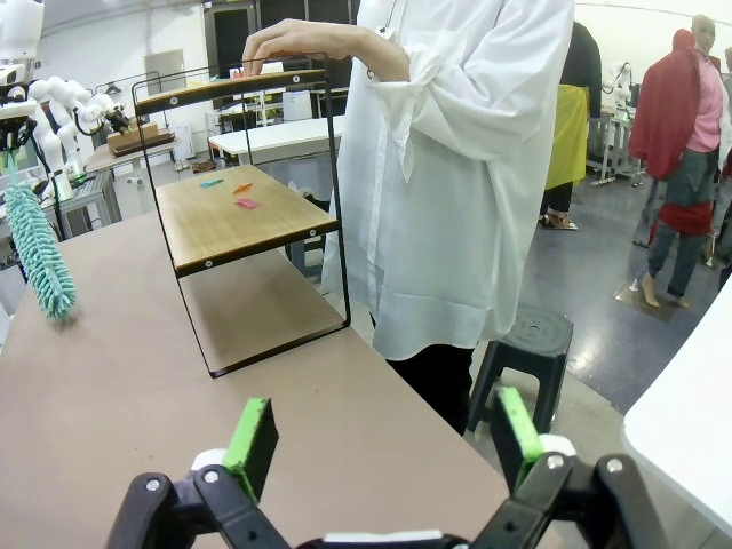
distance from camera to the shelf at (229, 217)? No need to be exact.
21 inches

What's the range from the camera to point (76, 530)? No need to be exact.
11 inches

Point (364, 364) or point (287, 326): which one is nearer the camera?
point (364, 364)

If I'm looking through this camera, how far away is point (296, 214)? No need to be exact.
21 inches

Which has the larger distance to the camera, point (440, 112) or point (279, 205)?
point (279, 205)

